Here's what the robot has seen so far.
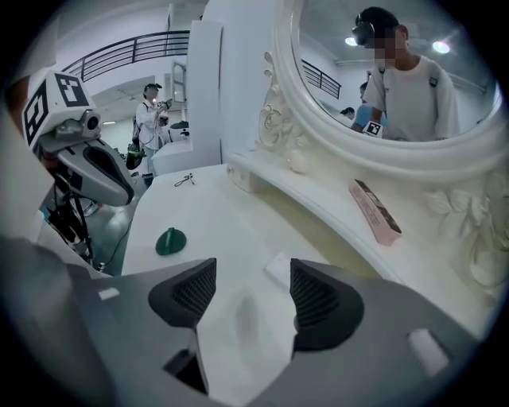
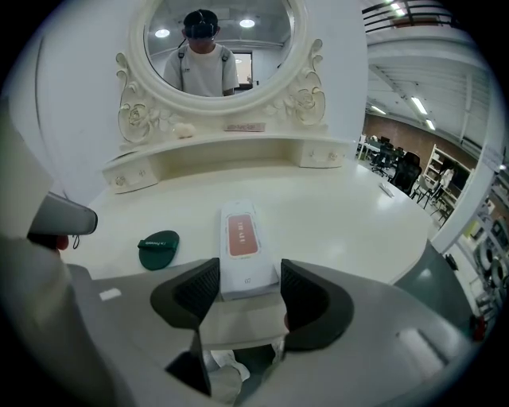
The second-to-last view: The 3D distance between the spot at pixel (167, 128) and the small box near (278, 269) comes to 300cm.
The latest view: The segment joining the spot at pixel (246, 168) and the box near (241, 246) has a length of 24cm.
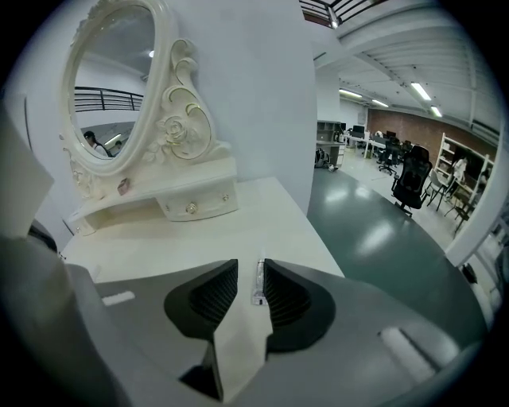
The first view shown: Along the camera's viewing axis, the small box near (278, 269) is 16cm out.
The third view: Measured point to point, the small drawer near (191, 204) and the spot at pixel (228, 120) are 23cm apart.
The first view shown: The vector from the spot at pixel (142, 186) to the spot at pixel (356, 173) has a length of 263cm.
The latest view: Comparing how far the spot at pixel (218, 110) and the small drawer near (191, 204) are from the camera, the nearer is the small drawer near (191, 204).
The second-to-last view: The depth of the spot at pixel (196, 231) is 15cm.
